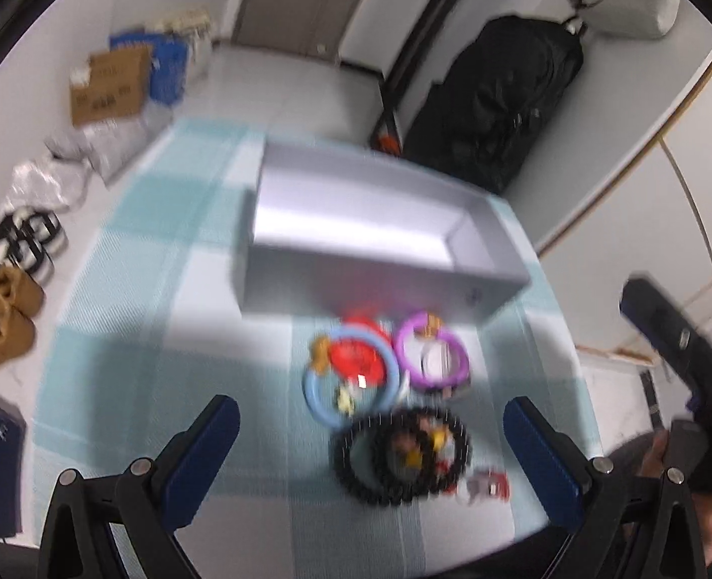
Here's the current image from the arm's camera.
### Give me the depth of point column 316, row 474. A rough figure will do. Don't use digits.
five inches

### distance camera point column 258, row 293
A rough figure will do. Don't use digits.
six inches

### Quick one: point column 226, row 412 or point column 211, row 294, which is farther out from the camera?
point column 211, row 294

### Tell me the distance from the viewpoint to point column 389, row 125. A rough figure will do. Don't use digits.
fifty-two inches

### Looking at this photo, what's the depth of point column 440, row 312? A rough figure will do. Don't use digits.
eight inches

